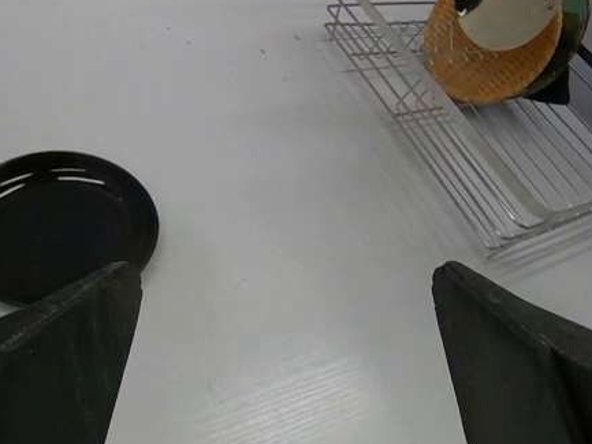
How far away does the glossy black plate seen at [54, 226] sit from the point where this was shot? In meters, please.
About 0.433 meters from the camera.
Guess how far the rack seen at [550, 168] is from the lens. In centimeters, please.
69.8 centimeters, roughly.
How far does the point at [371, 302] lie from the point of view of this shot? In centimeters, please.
The camera is 48.7 centimeters from the point at [371, 302].
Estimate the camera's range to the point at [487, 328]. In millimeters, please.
Close to 107 millimeters.
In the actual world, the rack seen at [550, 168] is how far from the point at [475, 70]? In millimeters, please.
They're about 166 millimeters apart.
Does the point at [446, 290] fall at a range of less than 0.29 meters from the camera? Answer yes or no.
Yes
